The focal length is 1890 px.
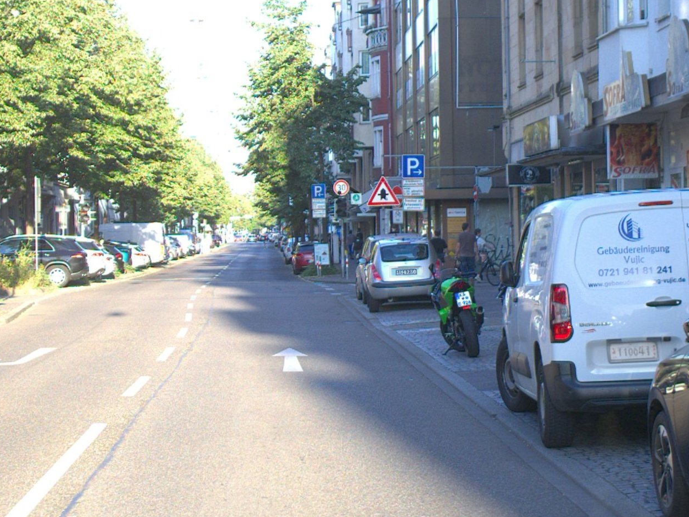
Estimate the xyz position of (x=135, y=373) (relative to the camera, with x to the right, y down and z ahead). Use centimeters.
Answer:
(-247, 135, 2225)

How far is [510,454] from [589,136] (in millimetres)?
21196

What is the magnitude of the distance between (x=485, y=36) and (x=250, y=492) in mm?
59217

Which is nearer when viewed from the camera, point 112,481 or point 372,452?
point 112,481

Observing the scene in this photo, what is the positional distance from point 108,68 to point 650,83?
146 feet

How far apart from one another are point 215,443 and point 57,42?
45476mm

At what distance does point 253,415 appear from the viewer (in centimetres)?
1674

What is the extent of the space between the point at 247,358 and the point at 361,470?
12661 mm

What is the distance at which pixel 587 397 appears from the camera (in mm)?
13219

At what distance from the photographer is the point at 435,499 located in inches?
448

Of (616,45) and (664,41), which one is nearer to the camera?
(664,41)

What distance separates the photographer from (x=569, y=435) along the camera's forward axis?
44.3ft

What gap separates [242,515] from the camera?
35.3 ft

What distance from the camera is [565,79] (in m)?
43.6

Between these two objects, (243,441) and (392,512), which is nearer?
(392,512)

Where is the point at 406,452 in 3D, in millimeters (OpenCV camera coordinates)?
(459, 1420, 13956)

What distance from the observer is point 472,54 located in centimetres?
6979

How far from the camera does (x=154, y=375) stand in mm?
22158

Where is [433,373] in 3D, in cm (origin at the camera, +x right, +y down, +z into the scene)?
(105, 134, 2238)

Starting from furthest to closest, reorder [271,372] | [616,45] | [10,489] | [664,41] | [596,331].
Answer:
[616,45] → [664,41] → [271,372] → [596,331] → [10,489]

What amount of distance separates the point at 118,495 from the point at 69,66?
1898 inches

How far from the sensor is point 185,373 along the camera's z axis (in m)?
22.5

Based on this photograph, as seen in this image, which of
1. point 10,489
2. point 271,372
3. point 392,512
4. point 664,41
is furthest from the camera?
point 664,41
